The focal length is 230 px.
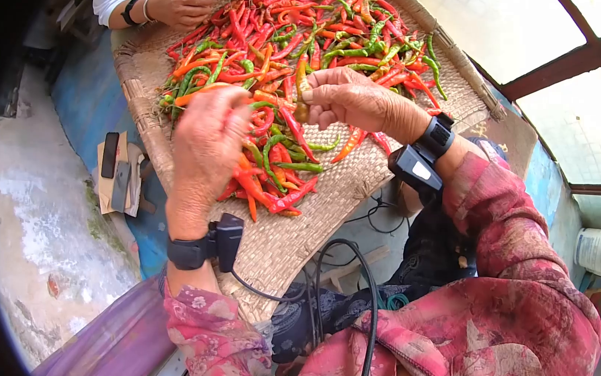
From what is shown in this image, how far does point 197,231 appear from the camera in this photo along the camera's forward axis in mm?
211

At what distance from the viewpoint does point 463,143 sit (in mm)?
218

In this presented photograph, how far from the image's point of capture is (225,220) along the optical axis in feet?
0.800

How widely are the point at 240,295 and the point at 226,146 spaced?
205mm

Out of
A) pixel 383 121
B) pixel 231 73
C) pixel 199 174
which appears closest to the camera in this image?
pixel 199 174

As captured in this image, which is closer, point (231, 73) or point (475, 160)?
point (475, 160)

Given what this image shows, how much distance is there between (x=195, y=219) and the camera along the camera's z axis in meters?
0.205

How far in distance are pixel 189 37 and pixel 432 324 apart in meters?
0.683

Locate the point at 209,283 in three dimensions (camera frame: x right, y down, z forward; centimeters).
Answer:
(-11.3, 11.2, 24.3)

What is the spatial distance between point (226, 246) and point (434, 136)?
264 mm

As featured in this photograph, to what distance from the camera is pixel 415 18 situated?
344 millimetres

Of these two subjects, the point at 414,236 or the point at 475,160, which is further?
the point at 414,236

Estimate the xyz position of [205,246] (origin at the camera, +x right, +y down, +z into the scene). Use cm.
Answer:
(-10.8, 6.4, 23.5)

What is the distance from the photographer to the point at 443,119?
0.722 ft

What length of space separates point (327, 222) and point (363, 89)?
0.207 meters

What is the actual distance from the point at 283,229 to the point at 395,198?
478 mm

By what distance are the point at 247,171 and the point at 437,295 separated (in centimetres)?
31.2

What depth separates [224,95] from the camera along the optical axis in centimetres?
19.1

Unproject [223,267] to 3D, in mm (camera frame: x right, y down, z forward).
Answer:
(-96, 94, 254)

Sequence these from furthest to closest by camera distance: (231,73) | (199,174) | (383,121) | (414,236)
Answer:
(414,236) → (231,73) → (383,121) → (199,174)

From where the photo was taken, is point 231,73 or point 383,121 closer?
point 383,121

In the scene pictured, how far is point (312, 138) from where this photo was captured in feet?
1.292

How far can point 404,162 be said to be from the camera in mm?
228
